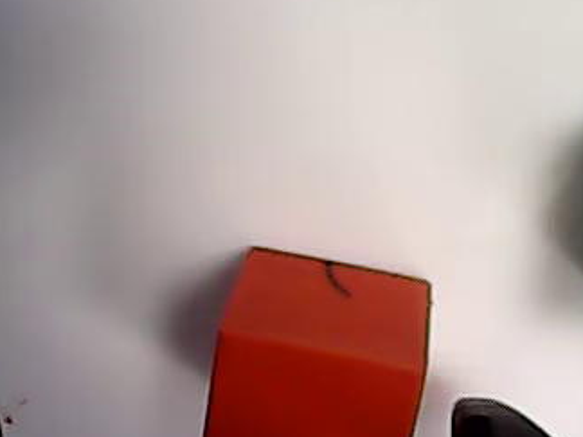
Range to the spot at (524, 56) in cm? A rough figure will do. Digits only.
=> 11
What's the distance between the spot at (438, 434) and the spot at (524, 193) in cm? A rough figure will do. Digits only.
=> 3
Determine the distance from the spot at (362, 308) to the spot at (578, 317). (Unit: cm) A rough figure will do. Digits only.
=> 3
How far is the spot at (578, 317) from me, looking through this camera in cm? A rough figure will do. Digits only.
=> 12
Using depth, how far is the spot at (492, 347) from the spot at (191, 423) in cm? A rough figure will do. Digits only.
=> 4
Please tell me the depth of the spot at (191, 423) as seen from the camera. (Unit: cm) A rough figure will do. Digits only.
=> 13
